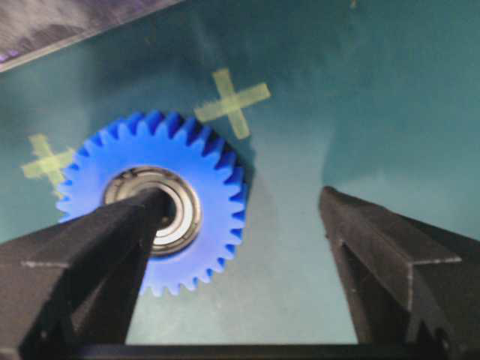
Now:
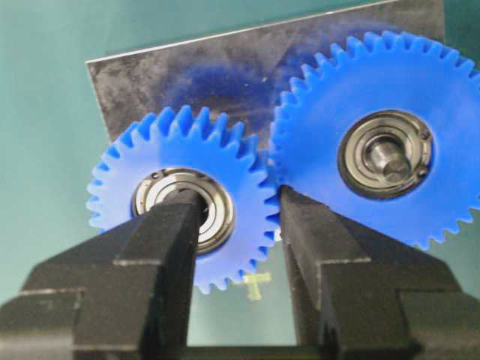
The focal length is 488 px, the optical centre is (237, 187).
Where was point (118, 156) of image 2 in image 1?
moved
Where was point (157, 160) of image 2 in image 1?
moved
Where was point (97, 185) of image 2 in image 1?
moved
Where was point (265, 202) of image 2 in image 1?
moved
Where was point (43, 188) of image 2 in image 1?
out of view
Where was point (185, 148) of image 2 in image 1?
moved
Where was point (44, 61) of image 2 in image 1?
out of view
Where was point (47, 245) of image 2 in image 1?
out of view
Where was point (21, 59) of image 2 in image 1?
out of view
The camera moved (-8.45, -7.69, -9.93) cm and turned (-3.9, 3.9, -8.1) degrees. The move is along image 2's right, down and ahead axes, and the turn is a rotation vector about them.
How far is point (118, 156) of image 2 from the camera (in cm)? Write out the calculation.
Same point in image 1: it moved, so can't triangulate
Depth ≈ 17.4 cm
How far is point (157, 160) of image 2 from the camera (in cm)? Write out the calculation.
Same point in image 1: it moved, so can't triangulate
Depth ≈ 17.1 cm
